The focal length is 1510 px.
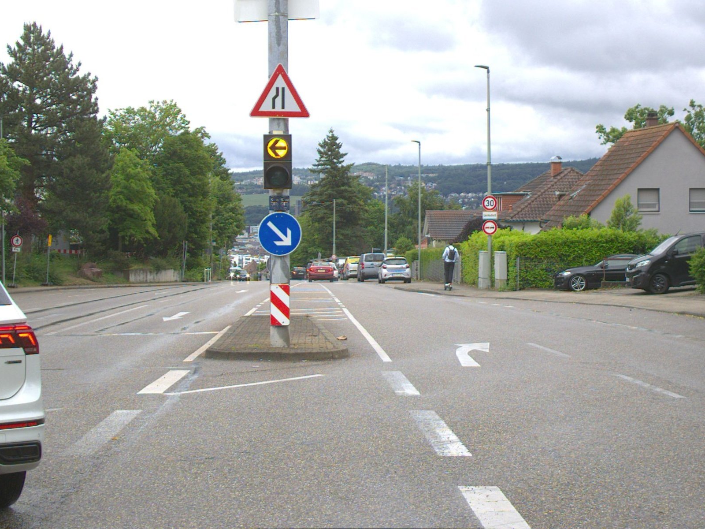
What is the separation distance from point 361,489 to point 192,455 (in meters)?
1.78

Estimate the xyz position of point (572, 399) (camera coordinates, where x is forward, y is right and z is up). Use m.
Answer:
(14.96, 2.18, -1.33)

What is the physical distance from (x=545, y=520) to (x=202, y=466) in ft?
9.20

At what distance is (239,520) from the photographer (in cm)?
828

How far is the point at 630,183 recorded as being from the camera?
64.9 meters

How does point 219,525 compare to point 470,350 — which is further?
point 470,350

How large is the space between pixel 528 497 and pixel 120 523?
251 cm

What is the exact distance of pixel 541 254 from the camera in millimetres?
56766

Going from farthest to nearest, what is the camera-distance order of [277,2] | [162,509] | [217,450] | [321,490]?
1. [277,2]
2. [217,450]
3. [321,490]
4. [162,509]

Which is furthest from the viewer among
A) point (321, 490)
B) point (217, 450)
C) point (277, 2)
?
point (277, 2)

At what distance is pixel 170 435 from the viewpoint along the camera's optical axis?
38.9 ft

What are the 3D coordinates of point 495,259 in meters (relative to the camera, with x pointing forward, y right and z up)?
(61.30, 5.80, 0.21)

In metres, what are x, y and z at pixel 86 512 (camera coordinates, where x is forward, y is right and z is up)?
(8.44, -1.49, -1.37)

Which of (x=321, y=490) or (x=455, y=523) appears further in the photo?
(x=321, y=490)

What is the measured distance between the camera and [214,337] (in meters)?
24.7

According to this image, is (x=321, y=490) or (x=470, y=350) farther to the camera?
(x=470, y=350)

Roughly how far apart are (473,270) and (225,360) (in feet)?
171

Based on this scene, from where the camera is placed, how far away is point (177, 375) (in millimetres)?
17311

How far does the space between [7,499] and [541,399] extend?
25.7 feet

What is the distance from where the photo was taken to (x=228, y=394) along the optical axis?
15.1 m

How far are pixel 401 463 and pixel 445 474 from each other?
574mm

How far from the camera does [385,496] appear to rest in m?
9.03

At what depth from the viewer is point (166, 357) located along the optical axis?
20.4m
